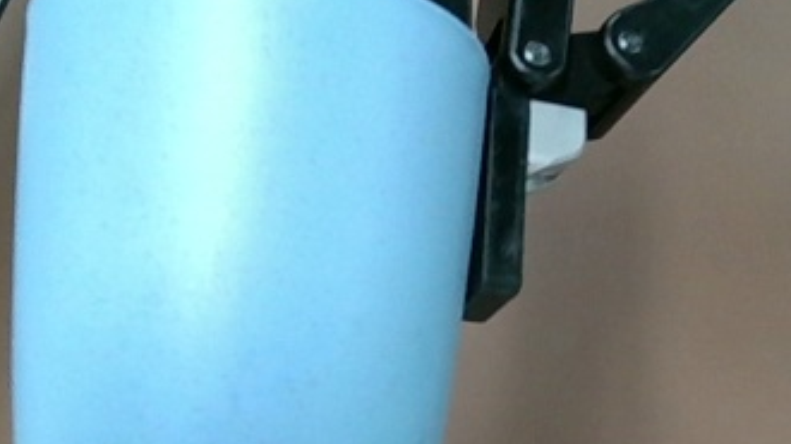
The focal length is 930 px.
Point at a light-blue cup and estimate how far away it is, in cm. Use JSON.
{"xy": [252, 123], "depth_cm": 13.7}
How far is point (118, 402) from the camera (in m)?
0.137
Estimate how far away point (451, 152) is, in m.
0.157
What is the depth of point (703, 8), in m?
0.202
